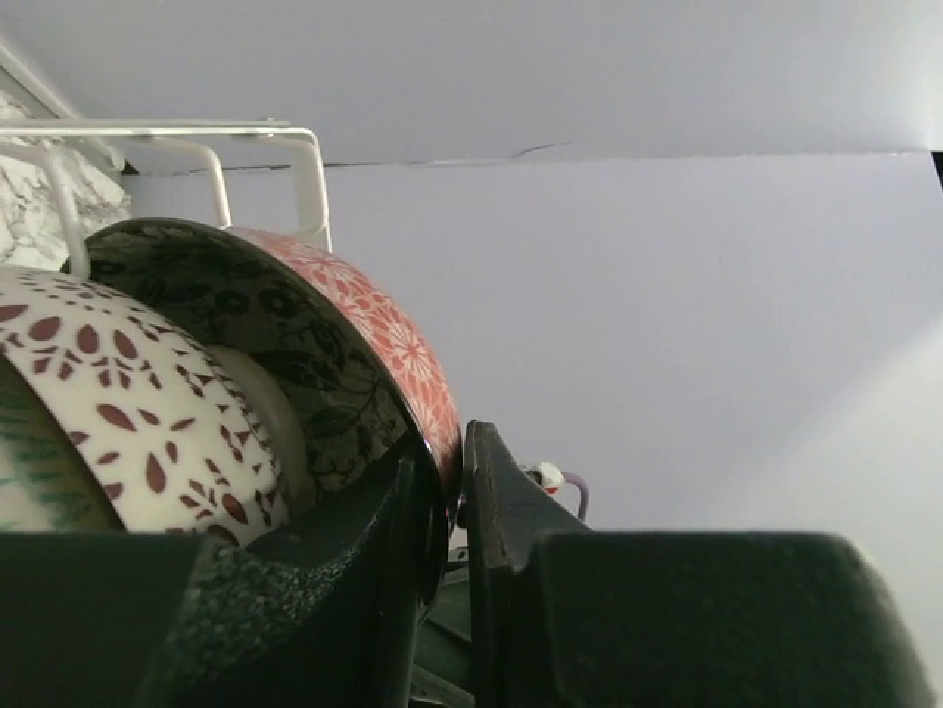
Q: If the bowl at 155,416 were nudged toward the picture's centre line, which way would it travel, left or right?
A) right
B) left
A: A) right
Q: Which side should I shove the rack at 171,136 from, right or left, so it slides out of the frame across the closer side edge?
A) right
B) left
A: A) right
